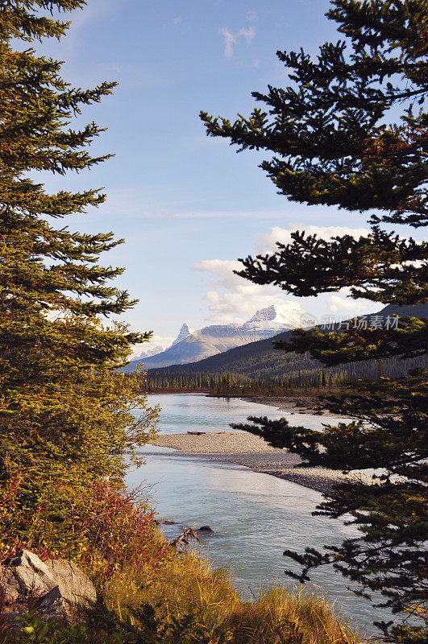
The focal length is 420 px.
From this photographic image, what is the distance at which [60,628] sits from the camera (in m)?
6.03

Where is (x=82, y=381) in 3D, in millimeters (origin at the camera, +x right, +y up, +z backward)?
(-3667, -1653, -11758)

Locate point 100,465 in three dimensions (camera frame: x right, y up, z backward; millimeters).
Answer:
(-3104, -3930, -11508)

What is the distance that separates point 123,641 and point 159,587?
374cm

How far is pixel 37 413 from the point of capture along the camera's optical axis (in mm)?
9578

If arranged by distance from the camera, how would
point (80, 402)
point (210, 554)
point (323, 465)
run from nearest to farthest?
point (323, 465)
point (80, 402)
point (210, 554)

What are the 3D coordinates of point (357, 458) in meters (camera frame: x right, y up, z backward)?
(1.89, -1.80, -5.54)

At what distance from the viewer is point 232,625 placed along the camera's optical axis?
7.96m

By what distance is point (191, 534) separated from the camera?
15695 millimetres

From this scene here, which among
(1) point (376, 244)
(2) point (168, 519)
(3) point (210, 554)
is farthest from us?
(2) point (168, 519)

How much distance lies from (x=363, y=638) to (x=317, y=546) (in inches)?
251

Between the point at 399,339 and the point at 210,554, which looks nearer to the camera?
the point at 399,339

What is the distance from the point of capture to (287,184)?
6297mm

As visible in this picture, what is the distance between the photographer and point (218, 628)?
23.5 feet

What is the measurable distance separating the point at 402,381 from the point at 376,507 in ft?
8.45

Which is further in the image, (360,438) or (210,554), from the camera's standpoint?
(210,554)

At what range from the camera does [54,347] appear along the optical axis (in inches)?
418

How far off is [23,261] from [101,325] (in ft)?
13.9

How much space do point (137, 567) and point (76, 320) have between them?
645cm

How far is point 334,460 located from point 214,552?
38.2 ft

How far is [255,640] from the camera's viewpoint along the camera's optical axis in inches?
293

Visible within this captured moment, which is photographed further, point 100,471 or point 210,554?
point 210,554

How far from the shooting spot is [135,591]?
8.85 metres
